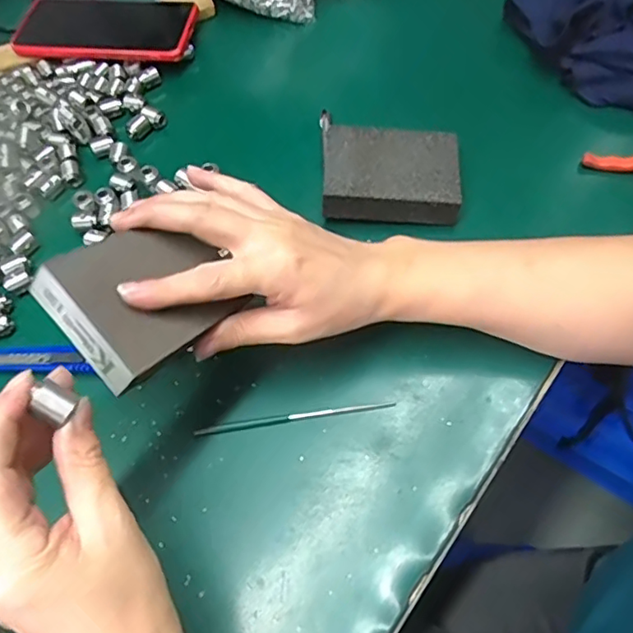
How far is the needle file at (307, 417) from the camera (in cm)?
35.9
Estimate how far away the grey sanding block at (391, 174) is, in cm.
42.6
